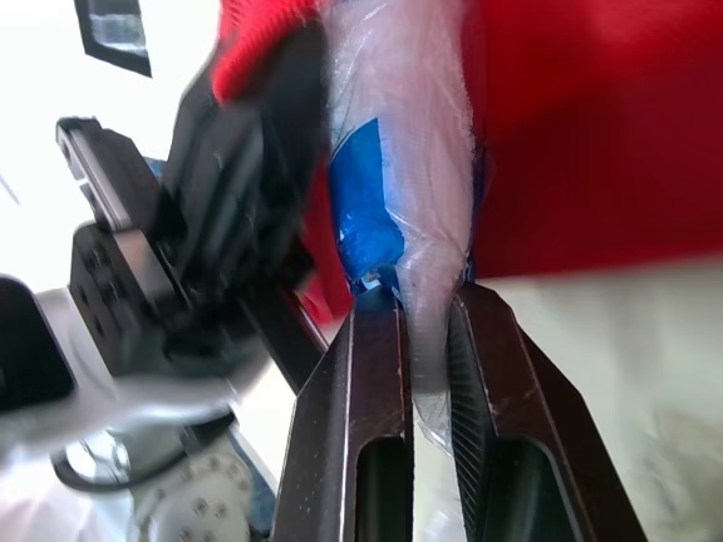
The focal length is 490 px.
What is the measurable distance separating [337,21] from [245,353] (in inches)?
3.52

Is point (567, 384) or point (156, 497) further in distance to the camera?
point (156, 497)

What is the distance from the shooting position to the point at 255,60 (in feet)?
0.285

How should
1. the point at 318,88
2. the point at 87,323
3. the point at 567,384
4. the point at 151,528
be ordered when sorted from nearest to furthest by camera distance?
the point at 567,384
the point at 318,88
the point at 87,323
the point at 151,528

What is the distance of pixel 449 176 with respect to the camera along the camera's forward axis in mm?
83

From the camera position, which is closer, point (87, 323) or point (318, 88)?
point (318, 88)

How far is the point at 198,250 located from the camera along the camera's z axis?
11.2cm

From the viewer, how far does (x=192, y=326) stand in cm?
12.5

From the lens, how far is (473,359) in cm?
6.7

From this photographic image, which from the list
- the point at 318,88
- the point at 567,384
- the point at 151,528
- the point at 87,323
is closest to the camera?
the point at 567,384

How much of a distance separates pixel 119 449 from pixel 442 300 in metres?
0.162

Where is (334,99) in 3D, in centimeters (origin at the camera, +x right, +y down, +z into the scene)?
(-0.5, -3.1, 8.9)

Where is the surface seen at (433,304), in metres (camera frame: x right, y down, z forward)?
(0.011, 0.005, 0.079)

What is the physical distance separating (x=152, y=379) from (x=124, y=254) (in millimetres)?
37

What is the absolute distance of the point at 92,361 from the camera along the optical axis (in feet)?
0.439

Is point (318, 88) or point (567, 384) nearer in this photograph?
point (567, 384)

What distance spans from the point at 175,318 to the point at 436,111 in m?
0.079

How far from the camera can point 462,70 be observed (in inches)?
3.42

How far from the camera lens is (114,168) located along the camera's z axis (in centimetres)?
14.4

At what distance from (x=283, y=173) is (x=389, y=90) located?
2.5 centimetres

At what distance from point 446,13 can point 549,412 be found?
6.7 cm

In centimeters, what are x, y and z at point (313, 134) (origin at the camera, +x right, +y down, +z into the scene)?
(-0.9, -2.6, 9.5)

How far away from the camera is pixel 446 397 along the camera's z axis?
83 millimetres
